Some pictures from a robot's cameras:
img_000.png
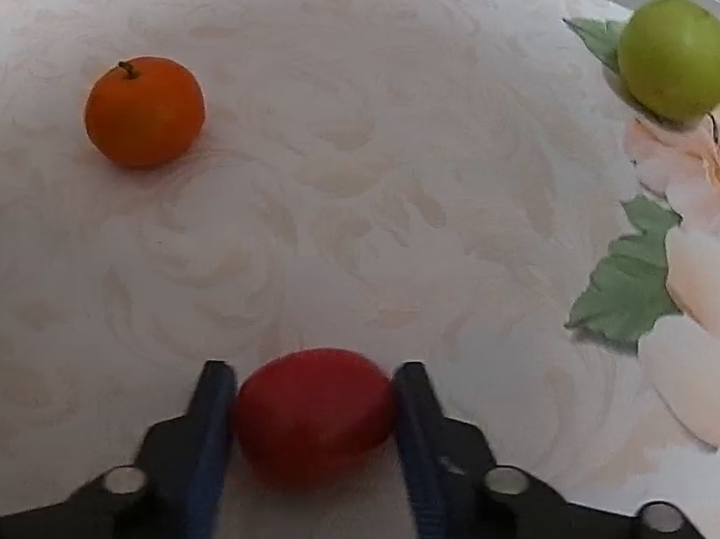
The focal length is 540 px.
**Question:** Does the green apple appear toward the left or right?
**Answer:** Right.

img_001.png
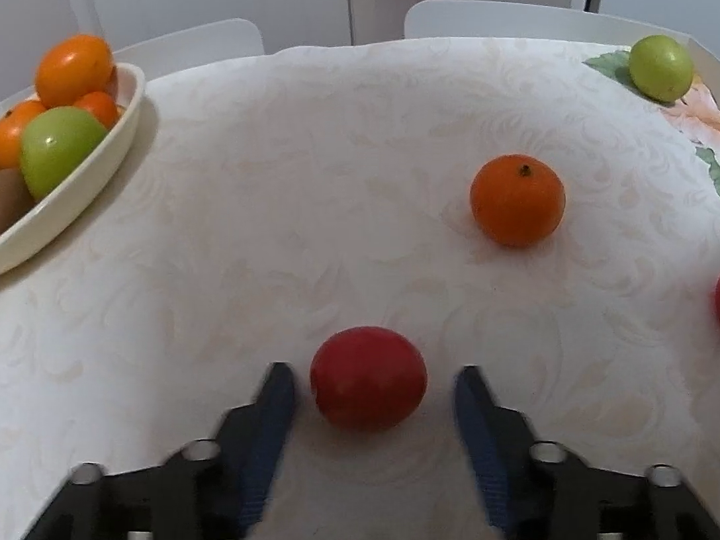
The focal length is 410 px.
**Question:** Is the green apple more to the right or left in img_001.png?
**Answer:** Right.

